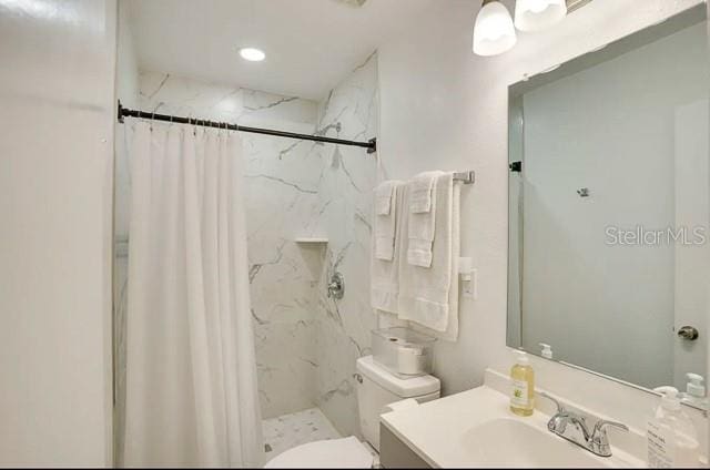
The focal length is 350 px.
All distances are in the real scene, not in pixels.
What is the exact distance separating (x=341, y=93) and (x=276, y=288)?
52.6 inches

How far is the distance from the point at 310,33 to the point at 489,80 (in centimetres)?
97

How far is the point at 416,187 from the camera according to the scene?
1447 mm

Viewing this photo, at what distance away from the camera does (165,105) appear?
2172 millimetres

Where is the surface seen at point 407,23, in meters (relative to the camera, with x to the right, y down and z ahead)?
(0.25, -1.01, 1.67)

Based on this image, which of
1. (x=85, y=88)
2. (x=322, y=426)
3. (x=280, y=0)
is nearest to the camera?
(x=85, y=88)

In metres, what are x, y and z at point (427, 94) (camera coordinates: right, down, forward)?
(0.33, -0.63, 1.58)

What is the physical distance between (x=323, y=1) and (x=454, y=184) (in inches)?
39.0

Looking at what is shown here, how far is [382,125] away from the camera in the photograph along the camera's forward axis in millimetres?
1870

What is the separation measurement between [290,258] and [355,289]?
0.58 m

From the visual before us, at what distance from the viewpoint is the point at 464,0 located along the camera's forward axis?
1379 millimetres

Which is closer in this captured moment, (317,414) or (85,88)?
(85,88)

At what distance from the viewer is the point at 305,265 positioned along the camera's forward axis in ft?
7.93

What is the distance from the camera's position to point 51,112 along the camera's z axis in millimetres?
729

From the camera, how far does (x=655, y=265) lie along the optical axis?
889 mm

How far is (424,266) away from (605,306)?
1.94 feet

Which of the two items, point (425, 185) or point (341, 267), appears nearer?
point (425, 185)

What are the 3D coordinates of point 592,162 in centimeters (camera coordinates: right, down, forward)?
(69, -21, 102)

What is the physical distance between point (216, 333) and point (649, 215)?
42.9 inches

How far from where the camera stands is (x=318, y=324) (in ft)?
7.71

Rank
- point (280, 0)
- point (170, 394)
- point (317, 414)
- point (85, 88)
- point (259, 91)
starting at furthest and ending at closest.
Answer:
point (259, 91) → point (280, 0) → point (317, 414) → point (85, 88) → point (170, 394)

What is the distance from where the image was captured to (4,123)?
0.77 metres

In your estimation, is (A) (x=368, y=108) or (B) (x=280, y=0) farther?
(A) (x=368, y=108)
